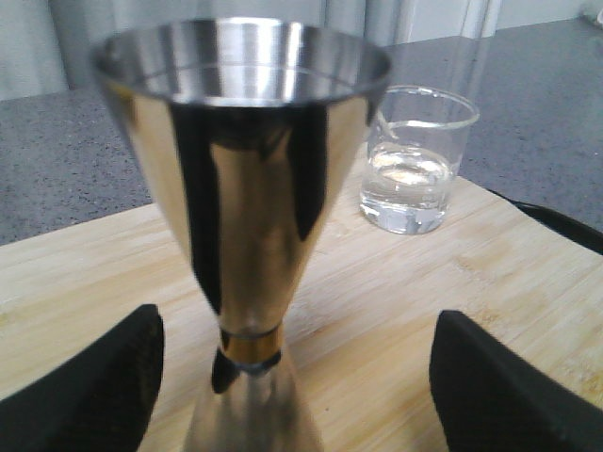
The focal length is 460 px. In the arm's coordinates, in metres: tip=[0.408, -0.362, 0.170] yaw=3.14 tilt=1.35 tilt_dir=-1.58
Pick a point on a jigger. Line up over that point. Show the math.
Jigger: at (248, 226)
Where the gripper would land: (293, 391)
Error right in the image ≈ -0.013 m
Error up in the image ≈ -0.021 m (measured in the arm's xy plane; from this camera angle, the point appears above the landing spot)
Image right, in the arm's axes = (cos(yaw), sin(yaw)) = (cos(3.14), sin(3.14)) = (-1.000, 0.002)
Image up, in the arm's axes = (-sin(yaw), cos(yaw)) = (-0.002, -1.000)
Move = error right × image right + error up × image up = -0.013 × (-1.000, 0.002) + (-0.021) × (-0.002, -1.000) = (0.013, 0.021) m
New position = tip + move = (0.408, -0.362) + (0.013, 0.021) = (0.421, -0.341) m
Distance to move = √(0.013² + 0.021²) = 0.025 m
Lined up before moving (within 0.02 m)? 0.025 ≥ 0.02, so no
